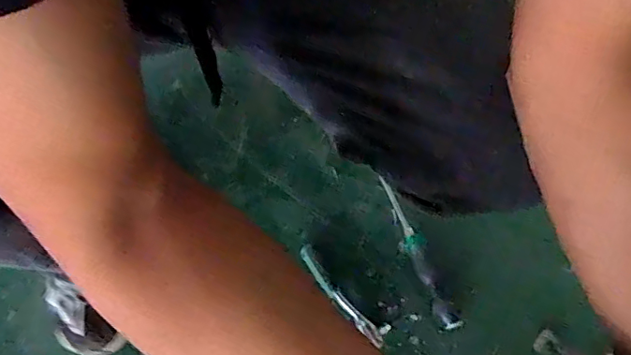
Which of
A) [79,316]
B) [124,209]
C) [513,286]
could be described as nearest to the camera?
[124,209]

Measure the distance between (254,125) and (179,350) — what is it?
1.483ft

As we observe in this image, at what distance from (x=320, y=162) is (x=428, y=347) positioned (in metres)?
0.266

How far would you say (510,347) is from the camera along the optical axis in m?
0.648

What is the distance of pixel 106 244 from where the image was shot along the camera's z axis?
0.257m

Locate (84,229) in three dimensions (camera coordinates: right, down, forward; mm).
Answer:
(-114, 25, 250)

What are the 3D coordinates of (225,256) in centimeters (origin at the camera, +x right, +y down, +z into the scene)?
(-5.2, 4.5, 29.5)

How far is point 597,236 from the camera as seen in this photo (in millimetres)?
323

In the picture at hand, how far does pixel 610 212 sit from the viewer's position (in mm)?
320

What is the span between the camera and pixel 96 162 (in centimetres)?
24.0

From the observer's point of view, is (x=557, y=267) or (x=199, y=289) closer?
(x=199, y=289)

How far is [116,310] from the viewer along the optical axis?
267 millimetres

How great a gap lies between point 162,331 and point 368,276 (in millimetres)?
422

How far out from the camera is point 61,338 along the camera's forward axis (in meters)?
0.561

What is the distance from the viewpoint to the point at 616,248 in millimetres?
319

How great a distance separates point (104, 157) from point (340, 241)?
47.5 cm

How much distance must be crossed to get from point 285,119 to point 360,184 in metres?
0.136

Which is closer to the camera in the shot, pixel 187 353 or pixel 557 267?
pixel 187 353

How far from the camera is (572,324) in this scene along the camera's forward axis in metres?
0.652

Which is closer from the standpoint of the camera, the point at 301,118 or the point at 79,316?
the point at 79,316

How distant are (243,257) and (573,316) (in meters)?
0.510

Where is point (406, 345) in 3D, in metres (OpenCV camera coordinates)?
(0.107, 0.198, 0.636)

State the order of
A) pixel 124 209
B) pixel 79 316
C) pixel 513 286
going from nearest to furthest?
pixel 124 209
pixel 79 316
pixel 513 286
